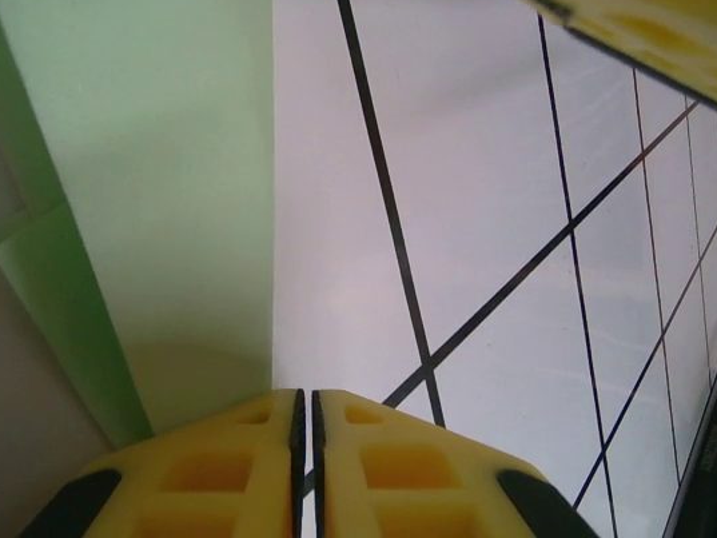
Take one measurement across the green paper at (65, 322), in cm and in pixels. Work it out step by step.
Actual span ≈ 3.3 cm
Edges: (29, 225), (108, 436)
Span in the image = √((108 - 29)² + (436 - 225)²) = 225 px
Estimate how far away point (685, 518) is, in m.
0.308
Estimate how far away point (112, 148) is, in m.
0.069
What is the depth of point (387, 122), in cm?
12.1
